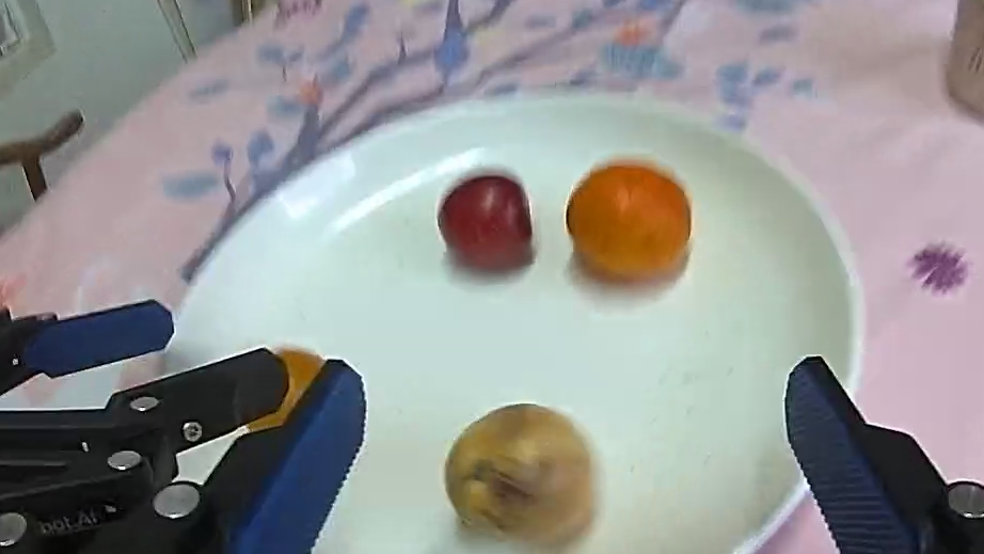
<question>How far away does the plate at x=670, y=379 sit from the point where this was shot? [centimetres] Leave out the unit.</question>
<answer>21.8</answer>
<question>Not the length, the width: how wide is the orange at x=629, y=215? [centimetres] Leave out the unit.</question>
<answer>4.6</answer>
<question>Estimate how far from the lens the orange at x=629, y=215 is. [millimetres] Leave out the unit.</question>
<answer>234</answer>
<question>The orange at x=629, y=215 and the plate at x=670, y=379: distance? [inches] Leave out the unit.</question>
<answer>2.4</answer>
